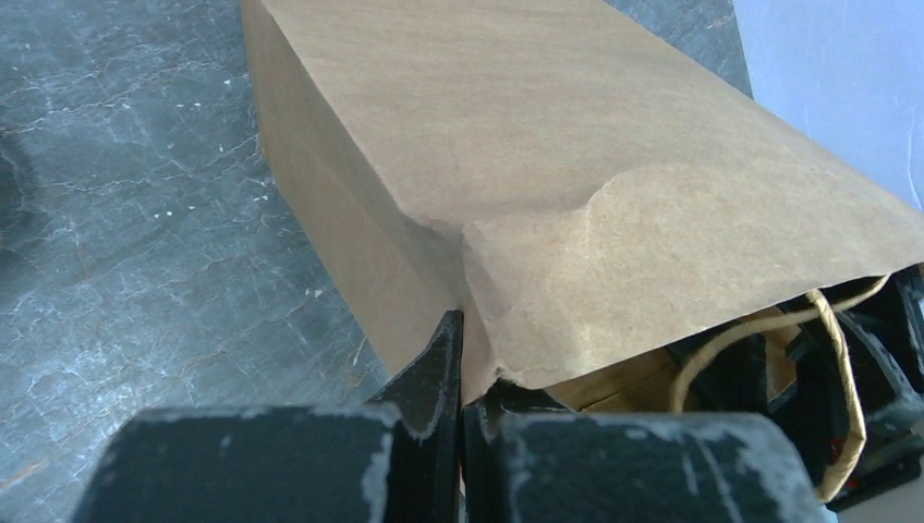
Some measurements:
how far sideways is the brown paper bag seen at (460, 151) from the tool tip
Answer: 0.1cm to the left
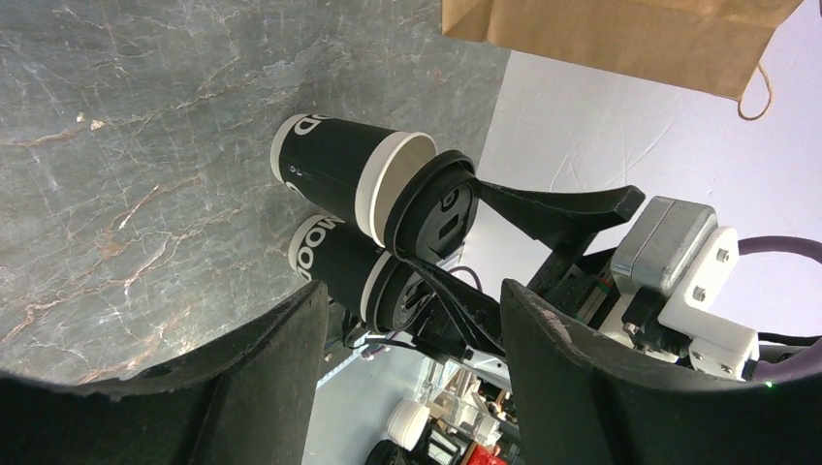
how far sideways is the brown paper bag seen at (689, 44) from the tool tip
a: 25.1cm to the left
b: 25.1cm to the right
Answer: b
